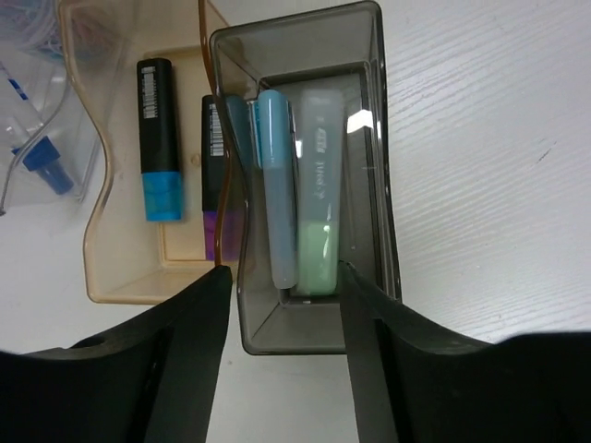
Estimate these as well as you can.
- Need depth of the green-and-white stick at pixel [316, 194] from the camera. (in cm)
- Looks like 22.7 centimetres.
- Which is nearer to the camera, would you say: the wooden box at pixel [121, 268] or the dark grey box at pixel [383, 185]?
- The dark grey box is nearer the lens.
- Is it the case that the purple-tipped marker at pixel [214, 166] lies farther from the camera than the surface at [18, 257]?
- no
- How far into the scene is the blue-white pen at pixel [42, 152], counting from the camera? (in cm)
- 23.6 centimetres from the camera.
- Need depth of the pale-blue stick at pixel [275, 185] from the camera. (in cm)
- That's 21.4 centimetres.
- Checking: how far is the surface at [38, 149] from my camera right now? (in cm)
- Somewhere near 23.4 centimetres.
